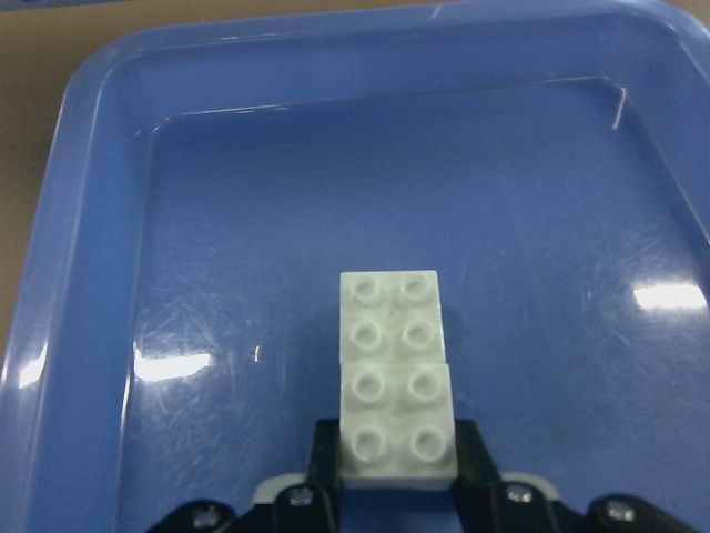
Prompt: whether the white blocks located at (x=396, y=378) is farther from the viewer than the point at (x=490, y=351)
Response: No

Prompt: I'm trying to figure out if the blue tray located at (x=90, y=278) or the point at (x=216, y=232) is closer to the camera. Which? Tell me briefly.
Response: The blue tray located at (x=90, y=278), I think.

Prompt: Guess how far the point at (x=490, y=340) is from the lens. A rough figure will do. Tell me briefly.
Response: Depth: 18 cm.

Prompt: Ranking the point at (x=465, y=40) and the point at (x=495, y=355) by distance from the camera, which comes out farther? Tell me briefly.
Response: The point at (x=465, y=40), by depth.

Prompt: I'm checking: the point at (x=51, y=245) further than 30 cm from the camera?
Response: No

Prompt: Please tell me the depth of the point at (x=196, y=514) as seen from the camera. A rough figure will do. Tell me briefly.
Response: 10 cm from the camera.

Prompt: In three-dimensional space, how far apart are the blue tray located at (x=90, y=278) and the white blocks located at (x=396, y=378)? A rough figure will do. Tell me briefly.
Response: Close to 11 cm.

